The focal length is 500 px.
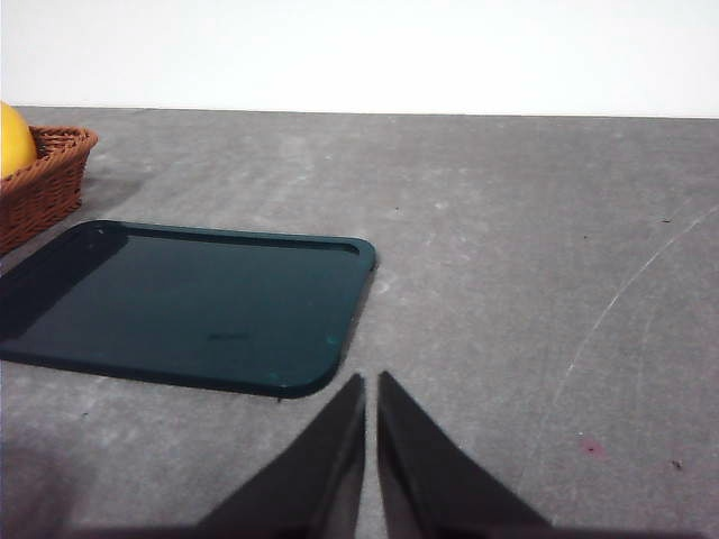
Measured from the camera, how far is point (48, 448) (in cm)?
25.7

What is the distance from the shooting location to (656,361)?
0.958 feet

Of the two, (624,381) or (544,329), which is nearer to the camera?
(624,381)

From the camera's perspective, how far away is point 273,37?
0.677 meters

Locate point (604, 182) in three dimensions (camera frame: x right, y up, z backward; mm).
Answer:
(230, 83, -495)

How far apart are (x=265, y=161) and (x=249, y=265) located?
8.74 inches

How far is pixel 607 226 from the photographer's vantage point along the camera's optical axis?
0.422 metres

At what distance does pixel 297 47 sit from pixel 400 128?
7.13 inches

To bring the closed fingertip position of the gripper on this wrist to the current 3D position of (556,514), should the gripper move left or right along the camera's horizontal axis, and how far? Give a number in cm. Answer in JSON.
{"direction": "right", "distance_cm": 8.0}

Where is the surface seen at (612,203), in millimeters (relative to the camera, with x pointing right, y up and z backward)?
(219, 57, -455)

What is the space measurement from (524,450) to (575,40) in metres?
0.547

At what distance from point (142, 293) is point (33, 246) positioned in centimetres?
14.8

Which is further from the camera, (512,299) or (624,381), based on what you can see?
(512,299)

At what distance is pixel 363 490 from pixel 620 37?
23.95 inches

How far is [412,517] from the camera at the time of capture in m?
0.078

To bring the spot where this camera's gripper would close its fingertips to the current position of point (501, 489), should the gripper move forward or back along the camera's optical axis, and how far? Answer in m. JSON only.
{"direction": "back", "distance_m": 0.049}

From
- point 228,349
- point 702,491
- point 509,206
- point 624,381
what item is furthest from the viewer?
point 509,206

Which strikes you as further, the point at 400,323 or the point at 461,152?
the point at 461,152

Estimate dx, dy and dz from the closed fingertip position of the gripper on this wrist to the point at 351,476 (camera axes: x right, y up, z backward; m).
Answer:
(-0.004, -0.009, 0.029)

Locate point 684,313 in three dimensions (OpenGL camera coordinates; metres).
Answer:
(0.203, -0.029, -0.326)

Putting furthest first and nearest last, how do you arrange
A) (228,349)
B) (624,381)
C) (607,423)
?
1. (228,349)
2. (624,381)
3. (607,423)

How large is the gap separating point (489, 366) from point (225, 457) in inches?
5.94

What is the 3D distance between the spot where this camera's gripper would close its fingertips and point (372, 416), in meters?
0.150

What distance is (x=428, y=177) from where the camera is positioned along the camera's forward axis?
0.517 meters

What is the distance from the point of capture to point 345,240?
1.318 feet

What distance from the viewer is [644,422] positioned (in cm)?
25.7

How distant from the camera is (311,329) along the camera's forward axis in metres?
0.320
